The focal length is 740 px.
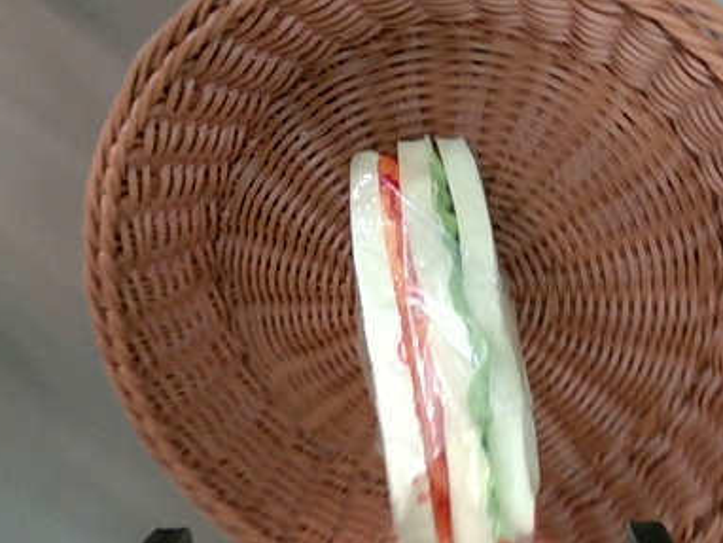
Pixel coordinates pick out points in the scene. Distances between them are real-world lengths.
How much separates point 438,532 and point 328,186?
6.00 inches

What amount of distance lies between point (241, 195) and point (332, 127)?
0.053m

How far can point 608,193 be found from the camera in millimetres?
287

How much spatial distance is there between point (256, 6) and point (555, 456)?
230 millimetres

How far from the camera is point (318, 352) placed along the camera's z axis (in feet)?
1.132

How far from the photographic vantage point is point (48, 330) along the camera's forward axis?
0.402 metres

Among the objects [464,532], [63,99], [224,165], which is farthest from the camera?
[63,99]

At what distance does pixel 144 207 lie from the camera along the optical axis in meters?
0.311

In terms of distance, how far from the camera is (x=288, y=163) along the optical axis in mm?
323

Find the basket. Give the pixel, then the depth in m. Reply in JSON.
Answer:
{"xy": [699, 142], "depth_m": 0.266}

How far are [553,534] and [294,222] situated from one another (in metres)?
0.183

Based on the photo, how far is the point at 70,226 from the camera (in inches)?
14.84

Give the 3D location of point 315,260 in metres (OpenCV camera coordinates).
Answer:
(-0.019, -0.005, 0.329)

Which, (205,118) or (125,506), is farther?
(125,506)

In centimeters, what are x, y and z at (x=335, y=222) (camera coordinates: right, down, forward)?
(-1.0, -2.1, 32.2)

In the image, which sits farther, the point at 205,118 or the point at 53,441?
the point at 53,441

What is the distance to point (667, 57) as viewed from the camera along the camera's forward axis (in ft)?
0.794

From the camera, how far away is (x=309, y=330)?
0.342m
